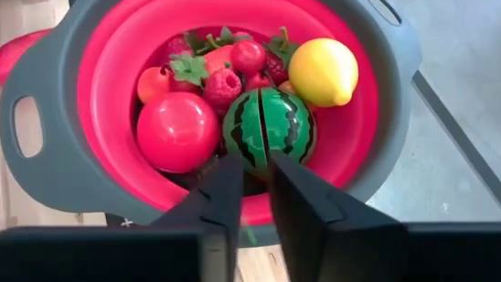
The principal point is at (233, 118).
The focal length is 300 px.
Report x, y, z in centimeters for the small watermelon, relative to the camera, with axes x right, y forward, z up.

2.2, 16.9, -0.8

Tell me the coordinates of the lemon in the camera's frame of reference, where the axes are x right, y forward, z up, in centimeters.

5.7, 18.2, 2.6

